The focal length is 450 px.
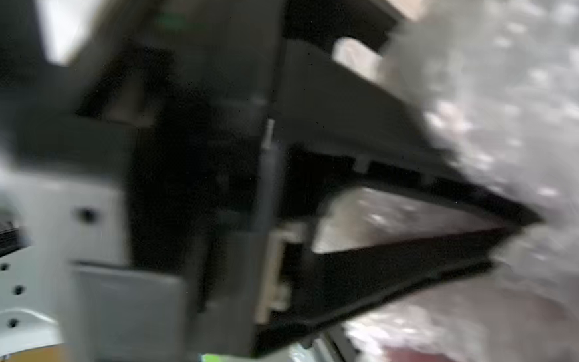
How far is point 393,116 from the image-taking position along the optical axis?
0.241 ft

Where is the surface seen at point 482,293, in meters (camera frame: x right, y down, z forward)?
(0.041, 0.022, 0.093)

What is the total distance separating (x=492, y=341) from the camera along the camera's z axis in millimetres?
90

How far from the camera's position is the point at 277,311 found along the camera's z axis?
3.75 inches

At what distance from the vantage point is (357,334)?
0.373 feet

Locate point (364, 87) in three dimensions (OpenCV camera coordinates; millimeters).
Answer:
(13, -15, 74)

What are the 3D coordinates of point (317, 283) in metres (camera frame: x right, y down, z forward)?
(0.007, 0.021, 0.099)

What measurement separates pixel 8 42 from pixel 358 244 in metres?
0.079

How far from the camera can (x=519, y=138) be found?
5.8cm

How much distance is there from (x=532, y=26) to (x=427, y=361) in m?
0.077

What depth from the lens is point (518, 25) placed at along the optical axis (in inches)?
2.04

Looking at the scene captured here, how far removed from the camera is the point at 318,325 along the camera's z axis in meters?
0.099

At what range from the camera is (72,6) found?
2.51 inches

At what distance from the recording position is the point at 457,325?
0.311ft

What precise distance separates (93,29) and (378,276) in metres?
0.070
